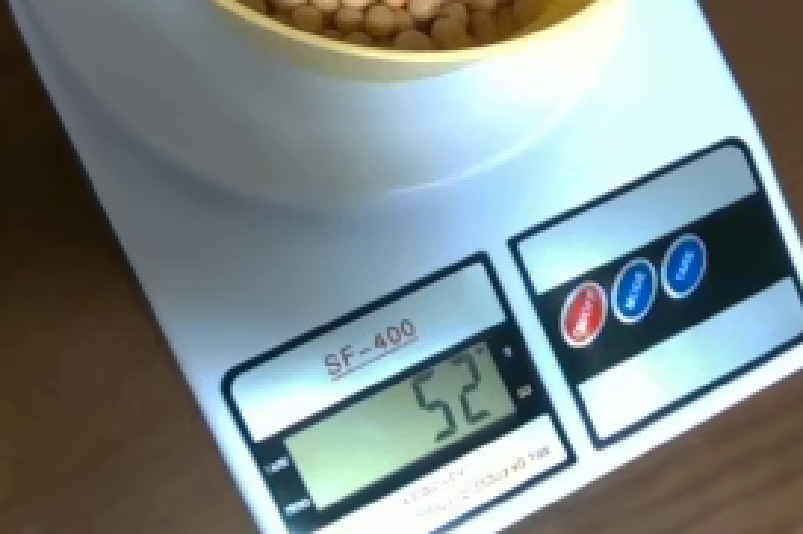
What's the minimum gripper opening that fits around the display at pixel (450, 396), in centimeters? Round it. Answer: Roughly 2 centimeters
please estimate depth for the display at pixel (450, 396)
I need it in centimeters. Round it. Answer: Roughly 23 centimeters
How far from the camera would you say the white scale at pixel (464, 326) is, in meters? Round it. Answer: Roughly 0.23 meters
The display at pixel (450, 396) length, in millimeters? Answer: Roughly 51 millimeters
